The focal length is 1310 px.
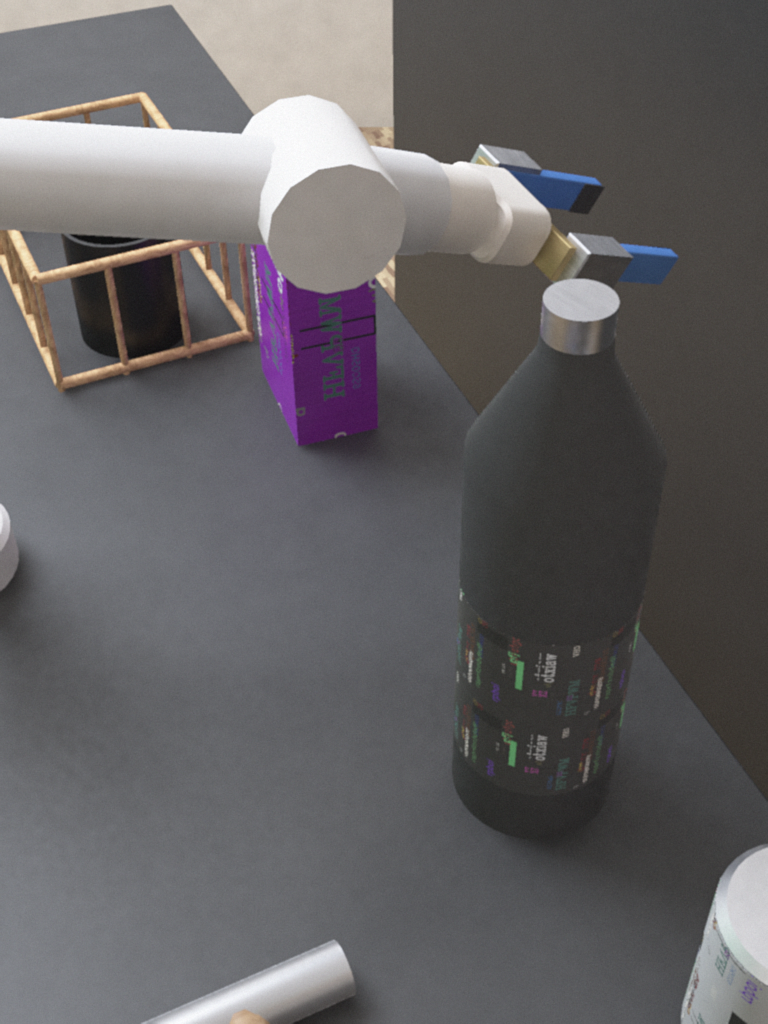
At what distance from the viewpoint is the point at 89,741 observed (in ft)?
2.46

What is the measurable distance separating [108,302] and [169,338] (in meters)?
0.06

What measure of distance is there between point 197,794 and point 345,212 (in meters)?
0.32

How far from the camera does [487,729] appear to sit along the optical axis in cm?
65.1

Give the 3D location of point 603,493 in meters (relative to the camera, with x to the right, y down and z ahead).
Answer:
(0.090, -0.008, 0.538)

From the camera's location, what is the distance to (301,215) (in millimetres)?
618

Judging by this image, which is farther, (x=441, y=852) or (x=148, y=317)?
(x=148, y=317)

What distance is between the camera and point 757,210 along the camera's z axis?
41.54 inches

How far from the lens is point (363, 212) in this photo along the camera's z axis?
627 millimetres

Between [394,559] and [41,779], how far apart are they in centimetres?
26.1

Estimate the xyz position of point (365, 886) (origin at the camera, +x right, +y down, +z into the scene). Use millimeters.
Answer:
(-10, 194, 678)

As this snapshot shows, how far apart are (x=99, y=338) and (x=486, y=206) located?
0.41 m

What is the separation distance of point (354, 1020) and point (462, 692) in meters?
0.16

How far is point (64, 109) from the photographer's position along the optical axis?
43.76 inches

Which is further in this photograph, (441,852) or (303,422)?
(303,422)

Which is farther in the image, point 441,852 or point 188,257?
point 188,257

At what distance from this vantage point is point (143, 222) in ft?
2.08

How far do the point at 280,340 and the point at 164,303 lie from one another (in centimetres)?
14.0

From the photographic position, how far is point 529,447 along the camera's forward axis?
21.17 inches

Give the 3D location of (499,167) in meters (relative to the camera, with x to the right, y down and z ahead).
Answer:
(0.068, -0.204, 0.776)

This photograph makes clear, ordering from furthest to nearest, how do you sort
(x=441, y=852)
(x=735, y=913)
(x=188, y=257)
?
(x=188, y=257)
(x=441, y=852)
(x=735, y=913)

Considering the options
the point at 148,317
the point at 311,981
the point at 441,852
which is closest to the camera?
the point at 311,981

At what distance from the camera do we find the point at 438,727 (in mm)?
753
